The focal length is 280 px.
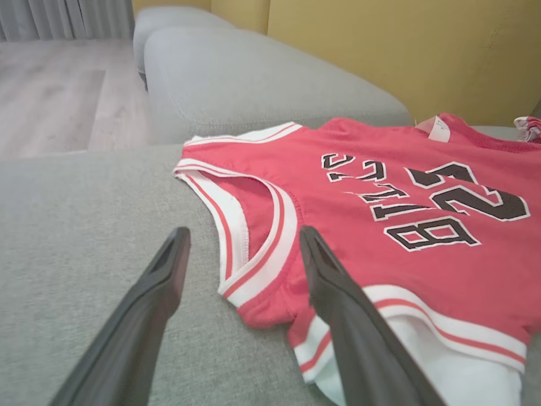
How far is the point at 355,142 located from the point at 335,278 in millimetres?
276

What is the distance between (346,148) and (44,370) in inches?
12.58

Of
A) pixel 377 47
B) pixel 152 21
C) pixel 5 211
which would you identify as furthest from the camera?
pixel 152 21

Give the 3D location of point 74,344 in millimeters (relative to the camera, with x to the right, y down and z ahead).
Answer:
(-103, 75, 130)

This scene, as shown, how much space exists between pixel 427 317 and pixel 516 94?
2.510 ft

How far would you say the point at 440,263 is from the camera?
0.198m

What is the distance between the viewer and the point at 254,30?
1.501 meters

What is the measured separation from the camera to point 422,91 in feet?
2.285

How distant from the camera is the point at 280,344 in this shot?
145 mm

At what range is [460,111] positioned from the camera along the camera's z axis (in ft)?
2.144

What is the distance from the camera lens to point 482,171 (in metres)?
0.308

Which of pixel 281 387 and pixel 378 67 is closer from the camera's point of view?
pixel 281 387

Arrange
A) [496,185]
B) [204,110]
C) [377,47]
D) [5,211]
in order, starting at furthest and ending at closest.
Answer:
[377,47] > [204,110] > [496,185] > [5,211]

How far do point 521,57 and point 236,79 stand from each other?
590 mm

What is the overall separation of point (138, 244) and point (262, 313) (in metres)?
0.102

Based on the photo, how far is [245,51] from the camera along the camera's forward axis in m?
0.831

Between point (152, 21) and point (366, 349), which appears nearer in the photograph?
point (366, 349)

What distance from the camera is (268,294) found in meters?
0.157

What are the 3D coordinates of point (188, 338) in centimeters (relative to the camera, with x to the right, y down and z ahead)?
(-4.4, 7.3, 14.1)

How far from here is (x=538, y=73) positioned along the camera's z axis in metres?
0.641

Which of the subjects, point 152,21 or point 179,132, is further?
point 152,21

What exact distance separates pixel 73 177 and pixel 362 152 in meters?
0.303

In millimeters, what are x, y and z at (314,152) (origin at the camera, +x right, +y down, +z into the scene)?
(49, -56, 315)
